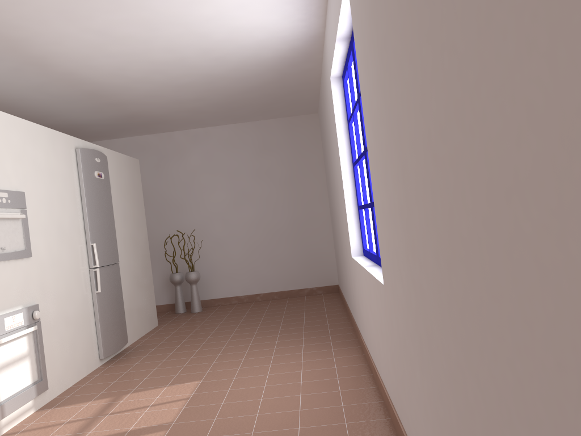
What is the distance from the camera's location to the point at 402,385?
6.80 ft

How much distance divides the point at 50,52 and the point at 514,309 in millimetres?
3878

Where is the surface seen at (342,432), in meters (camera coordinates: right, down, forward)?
(0.25, 1.04, 2.43)

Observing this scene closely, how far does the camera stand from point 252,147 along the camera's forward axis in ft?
23.1

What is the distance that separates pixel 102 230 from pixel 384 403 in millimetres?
3024

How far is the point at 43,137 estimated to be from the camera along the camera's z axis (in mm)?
3858

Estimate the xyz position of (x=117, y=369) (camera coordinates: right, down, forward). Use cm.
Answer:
(-144, 125, 417)

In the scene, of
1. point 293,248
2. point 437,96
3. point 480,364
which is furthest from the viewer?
point 293,248

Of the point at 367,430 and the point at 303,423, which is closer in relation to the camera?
the point at 367,430

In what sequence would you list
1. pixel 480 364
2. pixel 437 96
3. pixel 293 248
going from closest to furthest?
pixel 480 364 → pixel 437 96 → pixel 293 248

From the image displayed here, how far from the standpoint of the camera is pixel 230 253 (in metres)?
7.04

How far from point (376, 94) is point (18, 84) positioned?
370 cm

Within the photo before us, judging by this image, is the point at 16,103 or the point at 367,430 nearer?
the point at 367,430

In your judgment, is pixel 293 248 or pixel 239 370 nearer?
pixel 239 370

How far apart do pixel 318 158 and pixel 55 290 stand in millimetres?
4116

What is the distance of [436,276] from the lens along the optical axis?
1.27 meters

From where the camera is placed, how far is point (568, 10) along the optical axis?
21.1 inches

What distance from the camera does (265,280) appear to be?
702 cm

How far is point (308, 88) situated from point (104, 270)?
2.89 metres

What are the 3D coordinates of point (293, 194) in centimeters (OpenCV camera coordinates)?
(4, -33, 701)

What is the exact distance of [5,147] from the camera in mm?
3345

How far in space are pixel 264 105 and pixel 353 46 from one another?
3195 millimetres

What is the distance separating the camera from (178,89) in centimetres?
508
